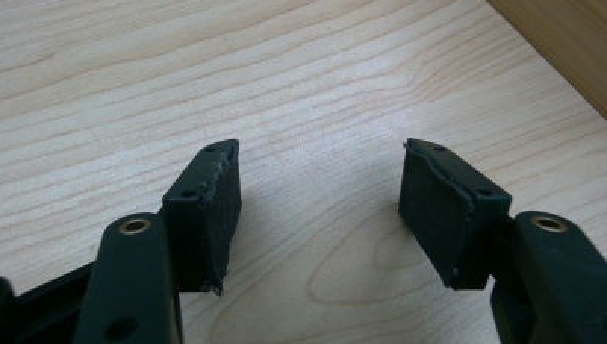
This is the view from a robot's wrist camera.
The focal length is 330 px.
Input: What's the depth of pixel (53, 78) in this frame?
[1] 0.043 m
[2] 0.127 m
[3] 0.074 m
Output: [2]
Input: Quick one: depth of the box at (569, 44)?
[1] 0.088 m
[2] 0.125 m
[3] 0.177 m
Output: [2]
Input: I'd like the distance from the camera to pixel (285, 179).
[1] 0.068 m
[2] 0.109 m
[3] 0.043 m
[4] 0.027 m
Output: [2]
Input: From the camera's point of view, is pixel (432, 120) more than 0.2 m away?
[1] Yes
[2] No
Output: [2]
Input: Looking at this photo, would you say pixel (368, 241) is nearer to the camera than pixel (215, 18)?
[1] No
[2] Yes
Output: [2]
